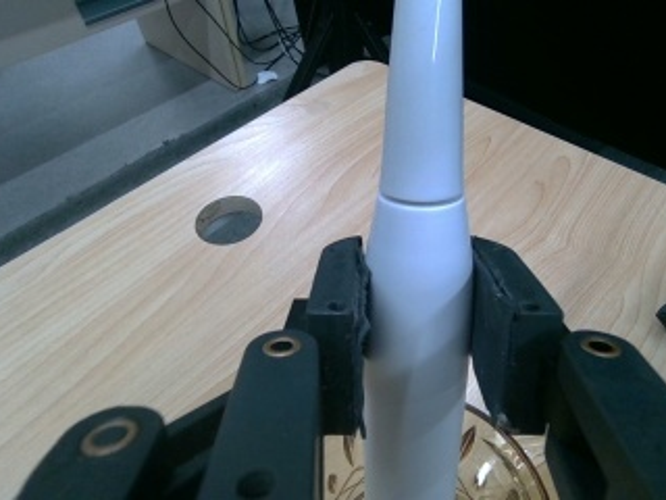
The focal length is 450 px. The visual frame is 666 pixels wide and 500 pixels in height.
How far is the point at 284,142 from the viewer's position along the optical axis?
397 millimetres

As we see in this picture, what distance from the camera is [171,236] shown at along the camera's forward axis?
33.5 centimetres

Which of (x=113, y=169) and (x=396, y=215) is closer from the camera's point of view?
(x=396, y=215)

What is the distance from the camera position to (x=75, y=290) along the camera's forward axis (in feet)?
1.018

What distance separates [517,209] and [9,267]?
1.187 feet

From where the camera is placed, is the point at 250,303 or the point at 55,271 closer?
the point at 250,303

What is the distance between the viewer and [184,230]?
1.111 ft

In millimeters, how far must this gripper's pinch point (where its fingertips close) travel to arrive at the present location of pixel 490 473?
90

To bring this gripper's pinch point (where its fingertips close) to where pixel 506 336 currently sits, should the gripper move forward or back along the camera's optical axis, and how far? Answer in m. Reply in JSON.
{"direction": "back", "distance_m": 0.038}

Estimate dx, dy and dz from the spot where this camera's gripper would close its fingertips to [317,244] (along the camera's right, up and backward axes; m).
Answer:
(-0.029, 0.011, -0.209)

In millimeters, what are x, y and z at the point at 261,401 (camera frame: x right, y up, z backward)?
(-9, -20, -61)

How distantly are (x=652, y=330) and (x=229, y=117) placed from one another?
4.567 ft

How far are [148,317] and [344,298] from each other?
0.245 meters

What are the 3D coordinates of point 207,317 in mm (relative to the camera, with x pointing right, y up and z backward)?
(-78, -42, -290)

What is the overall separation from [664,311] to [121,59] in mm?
1935

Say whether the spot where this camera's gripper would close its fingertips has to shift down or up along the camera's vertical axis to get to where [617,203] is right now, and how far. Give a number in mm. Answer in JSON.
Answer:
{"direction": "up", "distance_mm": 43}

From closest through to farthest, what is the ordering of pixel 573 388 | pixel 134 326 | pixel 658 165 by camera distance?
1. pixel 573 388
2. pixel 134 326
3. pixel 658 165

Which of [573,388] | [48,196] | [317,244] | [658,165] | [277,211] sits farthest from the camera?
[48,196]

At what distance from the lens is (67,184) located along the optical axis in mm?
1298

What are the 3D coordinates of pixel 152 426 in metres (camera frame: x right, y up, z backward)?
(-0.024, -0.024, -0.062)

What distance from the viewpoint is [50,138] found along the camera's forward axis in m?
1.443

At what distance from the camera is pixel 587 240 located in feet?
1.005

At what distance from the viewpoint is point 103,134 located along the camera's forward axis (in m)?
1.440

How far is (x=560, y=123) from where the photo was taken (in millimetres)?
1192

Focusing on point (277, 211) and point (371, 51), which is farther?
point (371, 51)

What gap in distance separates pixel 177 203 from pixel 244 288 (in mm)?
103

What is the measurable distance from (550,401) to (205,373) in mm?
225
